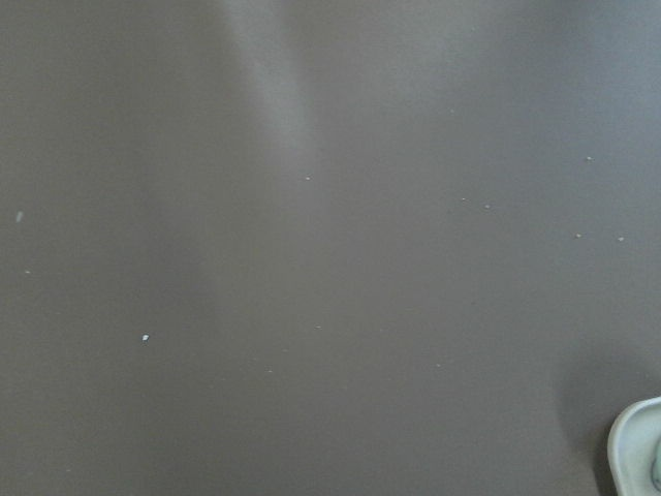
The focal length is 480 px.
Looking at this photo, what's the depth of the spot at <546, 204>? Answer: 0.34 m
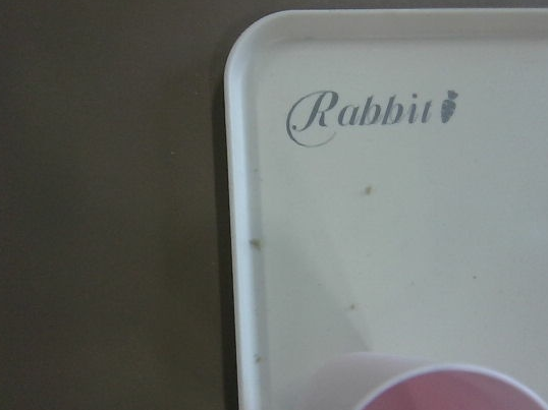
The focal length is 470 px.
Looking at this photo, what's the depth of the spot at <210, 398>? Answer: 0.22 m
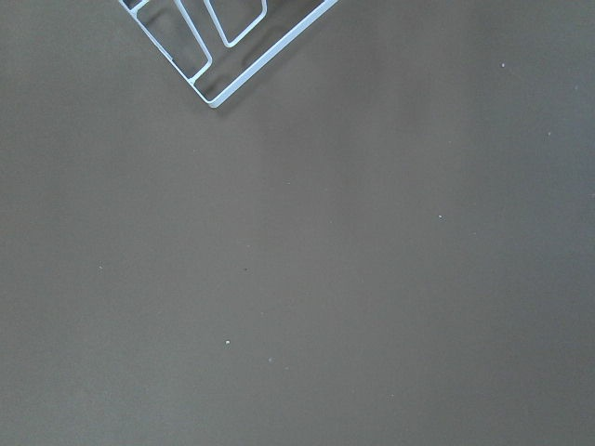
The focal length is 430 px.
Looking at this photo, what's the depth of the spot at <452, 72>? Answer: 0.35 m
